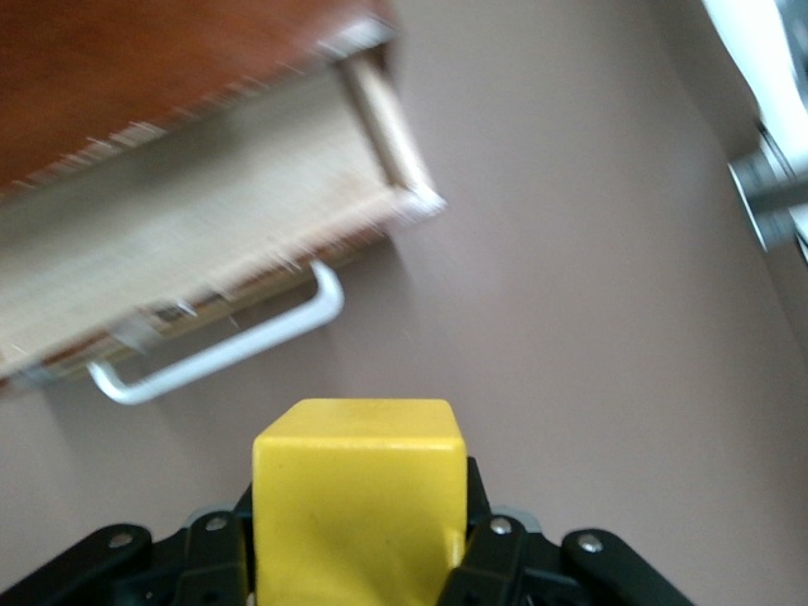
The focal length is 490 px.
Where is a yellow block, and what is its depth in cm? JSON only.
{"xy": [360, 479], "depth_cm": 11.2}
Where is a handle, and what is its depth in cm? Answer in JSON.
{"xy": [323, 308], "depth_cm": 34.2}
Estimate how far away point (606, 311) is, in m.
0.504
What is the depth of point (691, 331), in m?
0.506
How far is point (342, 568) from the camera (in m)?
0.112
